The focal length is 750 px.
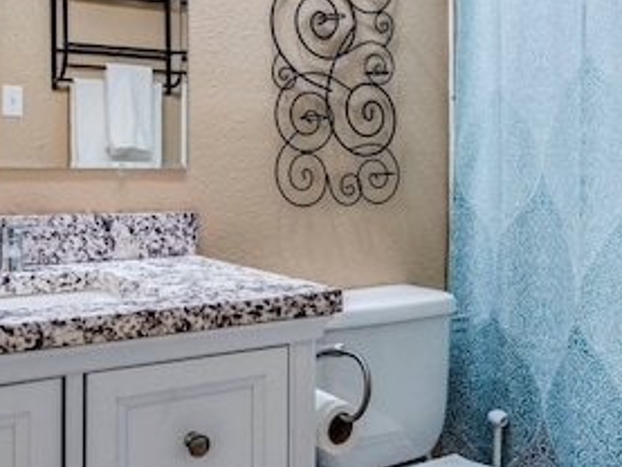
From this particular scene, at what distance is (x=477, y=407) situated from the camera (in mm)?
1875

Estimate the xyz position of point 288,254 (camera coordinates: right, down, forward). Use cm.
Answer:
(-5, 4, 173)

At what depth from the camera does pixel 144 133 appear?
1511 millimetres

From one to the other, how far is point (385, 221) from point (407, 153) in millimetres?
182

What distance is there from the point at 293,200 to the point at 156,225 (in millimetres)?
339

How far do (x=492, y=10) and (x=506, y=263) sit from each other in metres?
0.62

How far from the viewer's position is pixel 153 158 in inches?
60.0

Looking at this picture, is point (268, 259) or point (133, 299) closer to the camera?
point (133, 299)

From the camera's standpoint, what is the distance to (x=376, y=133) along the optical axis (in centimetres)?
183

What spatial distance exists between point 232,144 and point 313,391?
0.65 meters

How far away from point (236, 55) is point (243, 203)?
12.6 inches

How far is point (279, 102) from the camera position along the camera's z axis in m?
1.67

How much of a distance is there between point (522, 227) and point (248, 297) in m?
0.89

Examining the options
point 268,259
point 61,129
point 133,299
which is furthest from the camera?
point 268,259

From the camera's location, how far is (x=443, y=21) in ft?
6.27

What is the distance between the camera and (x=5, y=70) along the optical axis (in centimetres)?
137

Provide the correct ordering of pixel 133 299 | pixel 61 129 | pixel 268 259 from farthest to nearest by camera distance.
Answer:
1. pixel 268 259
2. pixel 61 129
3. pixel 133 299

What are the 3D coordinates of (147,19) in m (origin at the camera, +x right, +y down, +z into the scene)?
(-0.33, -0.43, 1.49)

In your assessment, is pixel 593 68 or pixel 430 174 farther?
pixel 430 174

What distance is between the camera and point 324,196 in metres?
1.76

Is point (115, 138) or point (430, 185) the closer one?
point (115, 138)

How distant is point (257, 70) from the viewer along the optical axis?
5.34 ft

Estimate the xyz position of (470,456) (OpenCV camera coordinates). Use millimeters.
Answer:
(392, 538, 1895)
